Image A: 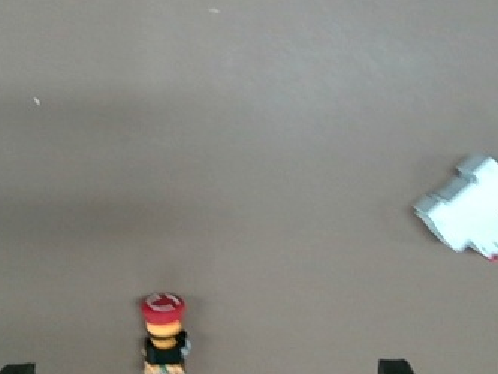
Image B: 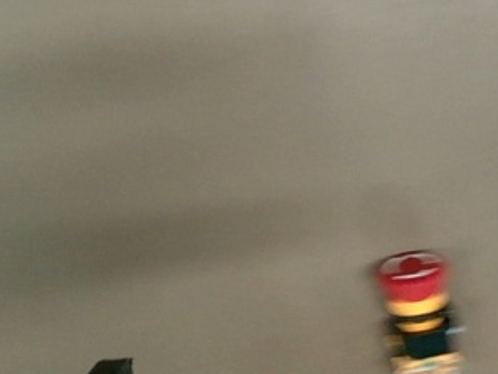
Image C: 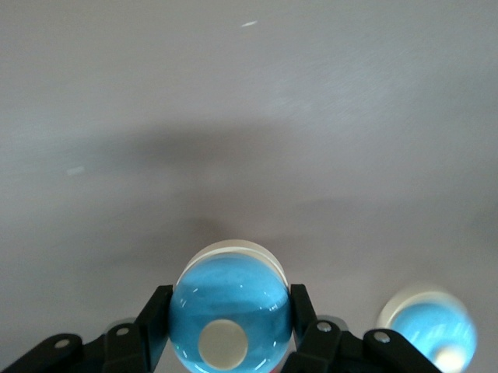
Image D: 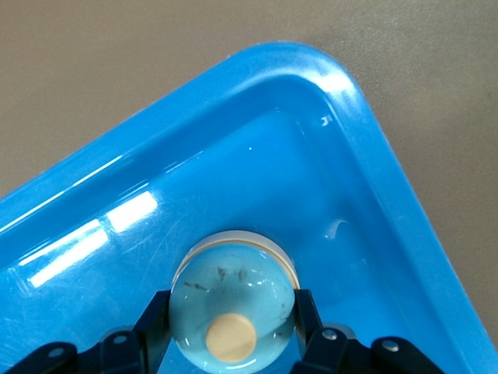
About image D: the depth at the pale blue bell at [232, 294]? 130mm.
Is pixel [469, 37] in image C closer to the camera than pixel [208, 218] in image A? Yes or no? Yes.
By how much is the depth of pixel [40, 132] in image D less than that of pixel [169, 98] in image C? 48mm.
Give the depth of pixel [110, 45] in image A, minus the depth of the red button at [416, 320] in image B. 113mm.
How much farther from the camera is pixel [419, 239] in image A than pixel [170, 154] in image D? 379mm.
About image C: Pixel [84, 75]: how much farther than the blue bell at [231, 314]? 89mm.
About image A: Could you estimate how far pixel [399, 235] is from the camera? 526mm.
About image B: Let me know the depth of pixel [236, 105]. 364mm.
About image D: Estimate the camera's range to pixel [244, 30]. 154mm.
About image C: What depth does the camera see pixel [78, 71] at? 211mm.
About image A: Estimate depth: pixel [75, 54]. 478mm.
